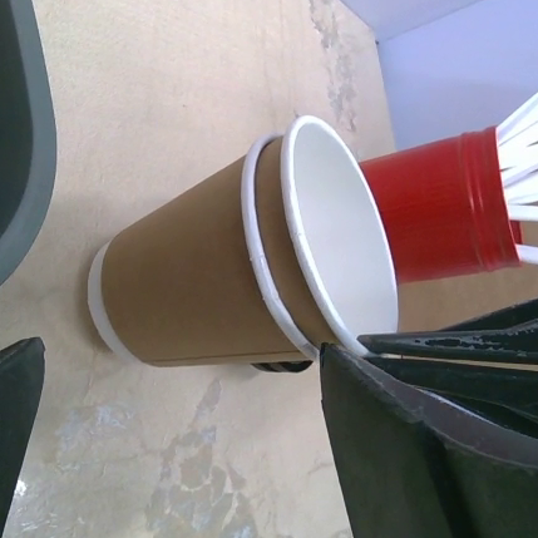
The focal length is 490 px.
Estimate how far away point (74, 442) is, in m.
0.209
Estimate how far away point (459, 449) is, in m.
0.072
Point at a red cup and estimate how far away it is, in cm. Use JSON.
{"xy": [437, 207], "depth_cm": 33.5}
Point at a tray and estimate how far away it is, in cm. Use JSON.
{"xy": [29, 144], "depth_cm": 13.9}
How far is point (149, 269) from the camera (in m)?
0.182
